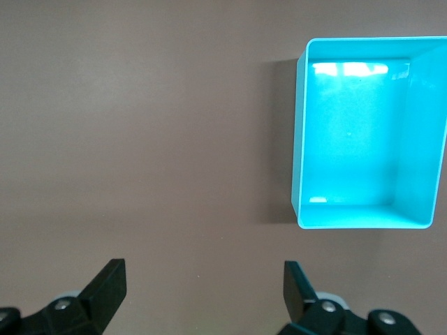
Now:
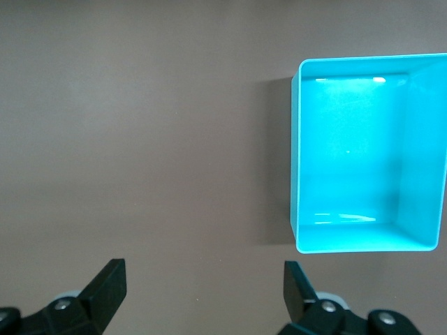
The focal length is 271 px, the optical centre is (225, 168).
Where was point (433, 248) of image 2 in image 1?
[427, 226]
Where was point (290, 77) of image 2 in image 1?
[296, 59]
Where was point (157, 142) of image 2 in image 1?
[164, 120]
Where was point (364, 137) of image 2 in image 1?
[366, 120]
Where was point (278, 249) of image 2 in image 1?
[279, 228]
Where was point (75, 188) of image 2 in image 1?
[81, 163]
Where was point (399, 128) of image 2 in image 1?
[399, 112]
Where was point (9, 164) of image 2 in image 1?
[16, 138]
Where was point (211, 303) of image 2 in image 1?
[212, 280]
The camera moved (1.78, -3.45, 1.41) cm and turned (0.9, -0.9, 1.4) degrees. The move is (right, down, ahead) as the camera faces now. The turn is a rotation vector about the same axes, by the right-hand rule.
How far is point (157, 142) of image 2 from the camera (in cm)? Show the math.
In image 1: (164, 120)
Lens distortion: small
Corrected for the turn = (164, 120) rotated by (-0.9, 0.9, -1.4) degrees = (168, 126)
Parallax in y = 126 − 142 = -16 px
Pixels from centre = 126 − 168 = -42 px
Depth = (focal length × move down − pixels from centre × move ahead) ÷ parallax = (271 × (-3.45) − (-42) × 1.41) ÷ (-16) = (-934.95 − (-59.22)) ÷ (-16) = -875.73 ÷ (-16) = 54.7 cm
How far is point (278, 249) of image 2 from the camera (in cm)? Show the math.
In image 1: (279, 228)
Lens distortion: small
Corrected for the turn = (279, 228) rotated by (-0.9, 0.9, -1.4) degrees = (285, 231)
Parallax in y = 231 − 249 = -18 px
Pixels from centre = 231 − 168 = 63 px
Depth = (focal length × move down − pixels from centre × move ahead) ÷ parallax = (271 × (-3.45) − 63 × 1.41) ÷ (-18) = (-934.95 − 88.83) ÷ (-18) = -1023.78 ÷ (-18) = 56.9 cm
